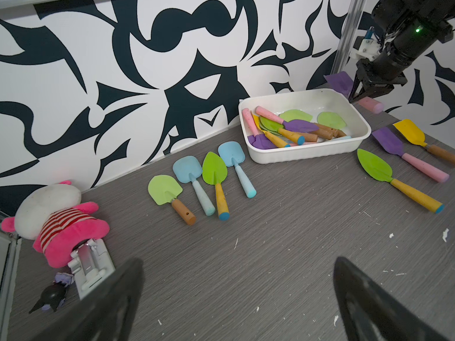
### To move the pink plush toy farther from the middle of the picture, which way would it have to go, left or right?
Left

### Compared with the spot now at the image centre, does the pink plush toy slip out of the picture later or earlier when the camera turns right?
Earlier

